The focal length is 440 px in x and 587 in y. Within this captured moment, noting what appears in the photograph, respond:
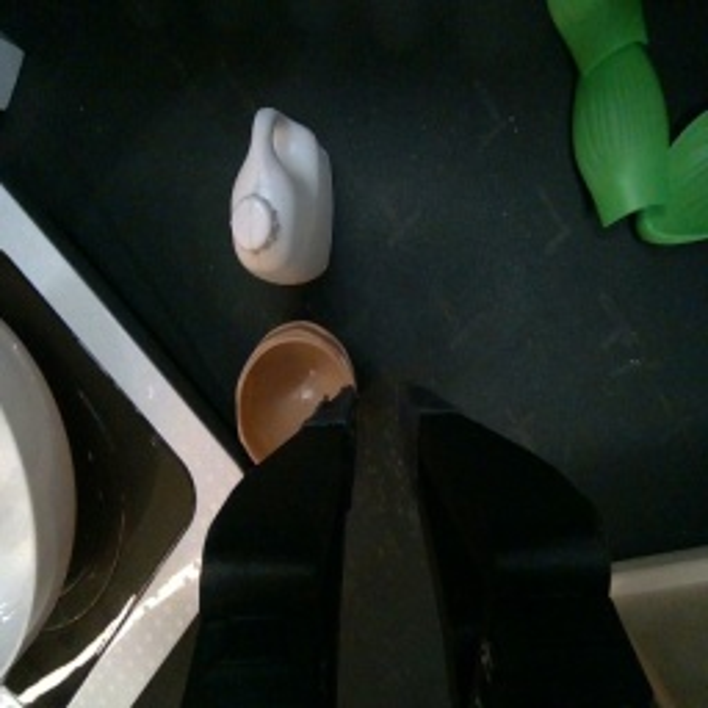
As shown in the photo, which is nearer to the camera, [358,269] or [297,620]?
[297,620]

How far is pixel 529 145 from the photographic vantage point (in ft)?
0.56

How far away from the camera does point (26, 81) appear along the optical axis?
18.1 cm

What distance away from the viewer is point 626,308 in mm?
176

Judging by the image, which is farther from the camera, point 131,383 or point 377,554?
point 377,554

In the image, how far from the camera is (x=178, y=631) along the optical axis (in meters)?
0.17

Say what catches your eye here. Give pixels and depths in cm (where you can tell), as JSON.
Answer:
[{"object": "green toy", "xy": [634, 125], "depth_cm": 15.7}, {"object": "white eggshell", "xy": [283, 200], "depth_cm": 12.2}, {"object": "brown eggshell", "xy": [297, 394]}]

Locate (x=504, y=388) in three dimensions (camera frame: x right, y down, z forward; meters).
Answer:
(0.063, 0.012, 0.183)

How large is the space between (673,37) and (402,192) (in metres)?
0.11

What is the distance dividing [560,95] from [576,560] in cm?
14.8

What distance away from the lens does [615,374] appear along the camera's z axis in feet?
0.59

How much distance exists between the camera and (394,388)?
186 mm

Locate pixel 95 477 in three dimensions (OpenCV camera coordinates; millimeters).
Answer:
(-101, 37, 167)

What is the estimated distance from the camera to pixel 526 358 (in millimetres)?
181

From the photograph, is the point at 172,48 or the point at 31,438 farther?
the point at 172,48

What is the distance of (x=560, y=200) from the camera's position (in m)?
0.17

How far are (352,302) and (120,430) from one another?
0.10m

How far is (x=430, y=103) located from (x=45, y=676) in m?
0.24
